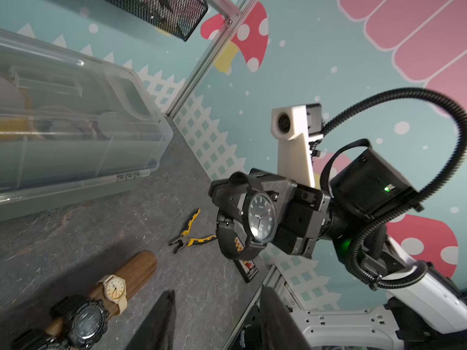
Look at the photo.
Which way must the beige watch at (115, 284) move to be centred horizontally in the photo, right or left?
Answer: right
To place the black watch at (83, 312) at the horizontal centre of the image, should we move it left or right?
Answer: right
